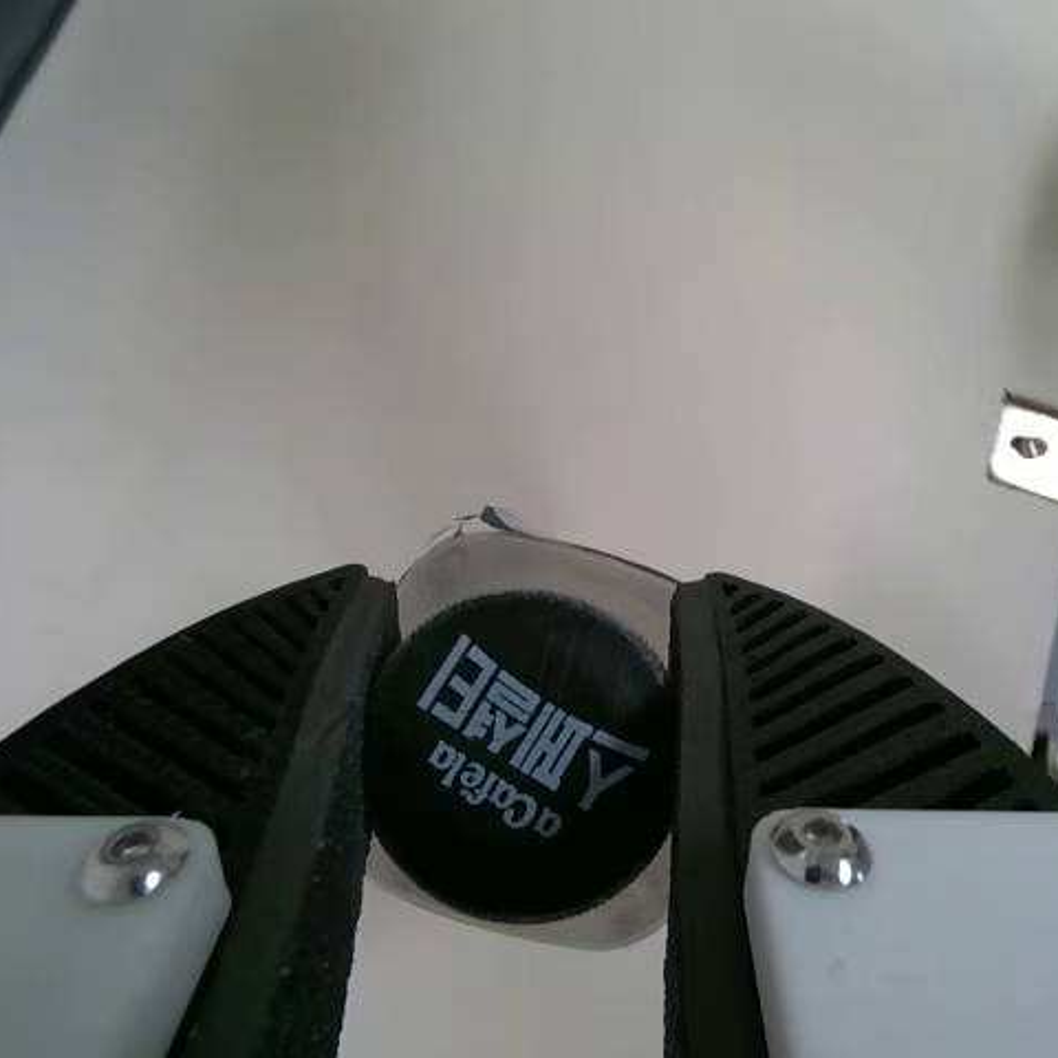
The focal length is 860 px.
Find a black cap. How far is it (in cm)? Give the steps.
Pixel: (521, 726)
Edge pixels: (519, 594), (519, 920)
Apparent size = 920 - 594 = 326 px
True size ≈ 3.9 cm
Distance = focal length × true size / apparent size = 860 × 3.9 / 326 = 10.3 cm
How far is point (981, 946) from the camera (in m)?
0.060
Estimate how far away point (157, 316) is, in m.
0.336
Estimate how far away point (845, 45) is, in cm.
37.8
